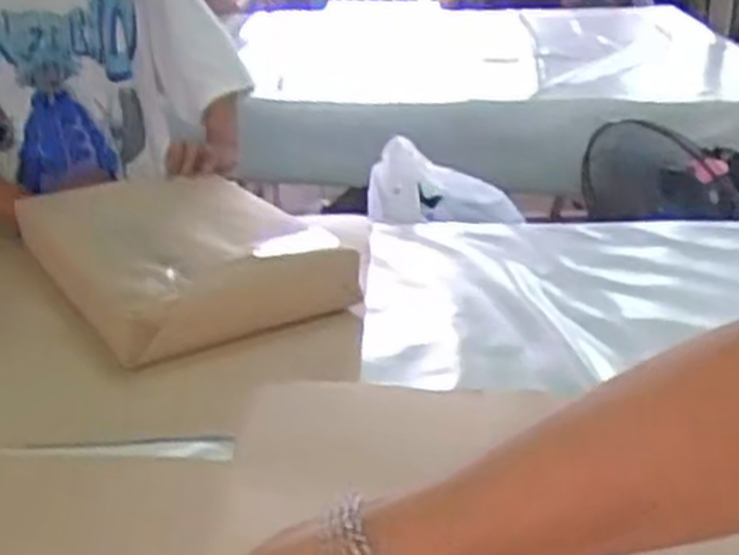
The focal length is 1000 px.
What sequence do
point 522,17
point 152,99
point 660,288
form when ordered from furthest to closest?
1. point 522,17
2. point 152,99
3. point 660,288

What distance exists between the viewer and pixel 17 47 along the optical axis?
1198 mm

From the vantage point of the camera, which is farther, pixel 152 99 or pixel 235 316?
pixel 152 99

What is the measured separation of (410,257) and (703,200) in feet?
2.489

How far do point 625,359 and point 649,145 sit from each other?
0.769 metres

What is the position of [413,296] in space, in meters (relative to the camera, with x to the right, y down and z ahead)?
(0.047, 0.020, 1.068)

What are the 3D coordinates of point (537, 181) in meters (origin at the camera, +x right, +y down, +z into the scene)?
(0.353, -0.203, 2.099)

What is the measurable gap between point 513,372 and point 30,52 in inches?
27.71

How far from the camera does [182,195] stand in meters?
1.089

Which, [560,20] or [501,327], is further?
[560,20]

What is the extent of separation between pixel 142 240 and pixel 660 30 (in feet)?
5.778

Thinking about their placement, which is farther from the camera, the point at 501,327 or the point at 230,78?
the point at 230,78

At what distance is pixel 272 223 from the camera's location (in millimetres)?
1119

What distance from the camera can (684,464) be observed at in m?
0.281

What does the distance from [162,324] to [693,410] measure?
70.5cm

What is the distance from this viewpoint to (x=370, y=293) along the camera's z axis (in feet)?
3.537

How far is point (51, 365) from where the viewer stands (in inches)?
36.10

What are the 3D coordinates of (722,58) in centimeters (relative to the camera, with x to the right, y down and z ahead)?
(77.1, -47.8, 216.1)

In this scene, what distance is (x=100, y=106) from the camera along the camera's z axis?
4.161 ft

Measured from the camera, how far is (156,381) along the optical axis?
0.926 meters

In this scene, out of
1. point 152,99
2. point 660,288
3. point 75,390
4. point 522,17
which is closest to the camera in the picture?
point 75,390

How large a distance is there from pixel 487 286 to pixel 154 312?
1.185 ft

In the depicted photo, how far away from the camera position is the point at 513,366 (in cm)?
93.2
